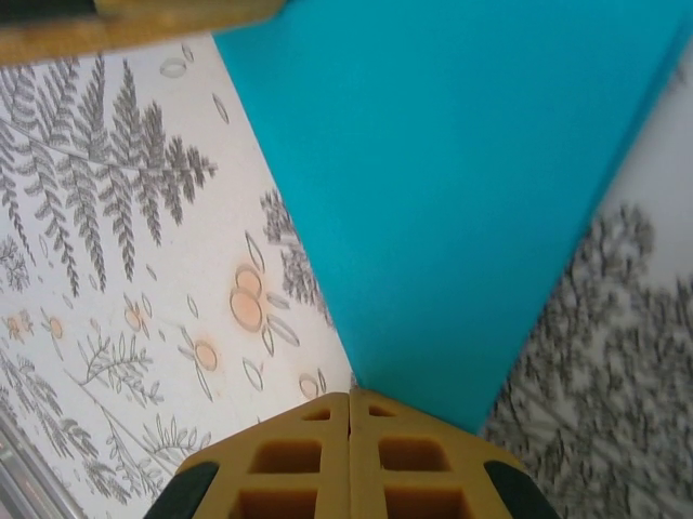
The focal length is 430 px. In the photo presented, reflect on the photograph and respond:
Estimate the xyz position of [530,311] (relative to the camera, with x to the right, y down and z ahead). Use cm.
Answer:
(3.0, 0.9, 7.0)

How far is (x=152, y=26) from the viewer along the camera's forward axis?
63 mm

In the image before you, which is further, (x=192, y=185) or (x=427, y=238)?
(x=192, y=185)

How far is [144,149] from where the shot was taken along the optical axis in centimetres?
11.3

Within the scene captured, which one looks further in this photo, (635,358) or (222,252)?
(222,252)

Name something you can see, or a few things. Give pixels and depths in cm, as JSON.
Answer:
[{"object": "sheet", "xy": [455, 162], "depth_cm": 7.0}]

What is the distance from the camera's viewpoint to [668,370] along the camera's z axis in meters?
0.062

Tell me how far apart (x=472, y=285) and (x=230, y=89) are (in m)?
0.066

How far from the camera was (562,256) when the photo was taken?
2.57 inches

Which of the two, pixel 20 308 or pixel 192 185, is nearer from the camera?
pixel 192 185

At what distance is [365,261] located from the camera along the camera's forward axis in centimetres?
8.4

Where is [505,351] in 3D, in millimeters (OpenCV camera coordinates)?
(27, 16, 73)

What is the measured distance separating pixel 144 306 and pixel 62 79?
7.2 cm

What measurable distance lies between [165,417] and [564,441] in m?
0.119

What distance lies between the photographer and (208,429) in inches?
5.01

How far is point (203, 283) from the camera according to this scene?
0.371ft

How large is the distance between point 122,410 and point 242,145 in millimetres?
115

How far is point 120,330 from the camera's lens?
0.463 feet
